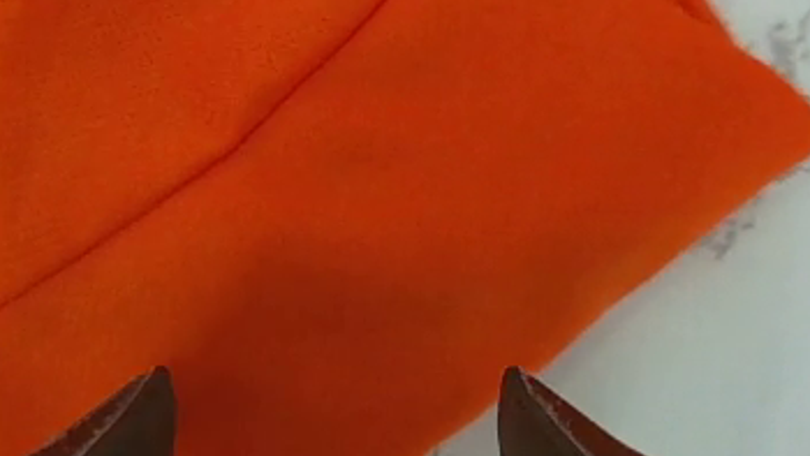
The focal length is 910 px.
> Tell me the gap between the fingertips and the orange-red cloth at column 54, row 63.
77 millimeters
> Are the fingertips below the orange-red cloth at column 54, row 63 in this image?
yes
